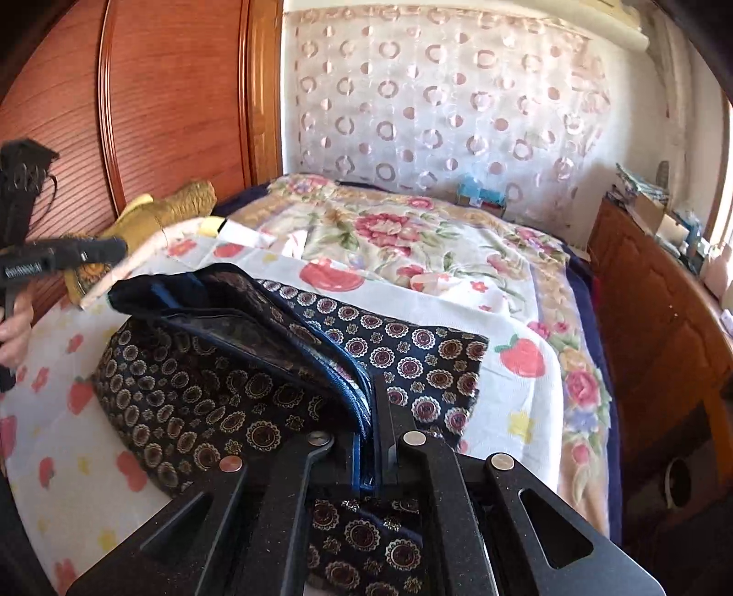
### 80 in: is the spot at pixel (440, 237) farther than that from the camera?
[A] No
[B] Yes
A

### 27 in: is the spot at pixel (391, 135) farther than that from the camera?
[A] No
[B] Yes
B

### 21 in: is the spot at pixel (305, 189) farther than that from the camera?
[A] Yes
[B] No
A

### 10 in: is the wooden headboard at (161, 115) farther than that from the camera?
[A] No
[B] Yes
B

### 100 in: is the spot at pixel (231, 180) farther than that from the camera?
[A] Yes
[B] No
B

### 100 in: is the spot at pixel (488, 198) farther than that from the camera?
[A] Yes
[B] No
B

